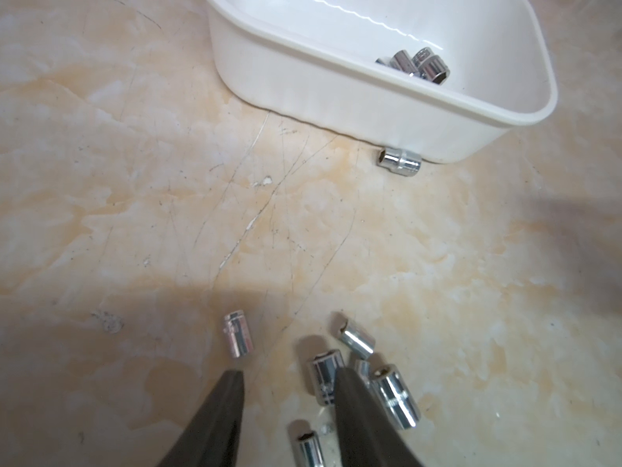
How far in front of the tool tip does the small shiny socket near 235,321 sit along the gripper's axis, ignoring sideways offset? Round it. about 0.04 meters
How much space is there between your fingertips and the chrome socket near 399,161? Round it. about 0.17 meters
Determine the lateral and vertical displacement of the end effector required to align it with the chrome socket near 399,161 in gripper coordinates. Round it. right by 0.08 meters, up by 0.04 meters
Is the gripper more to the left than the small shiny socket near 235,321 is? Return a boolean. false
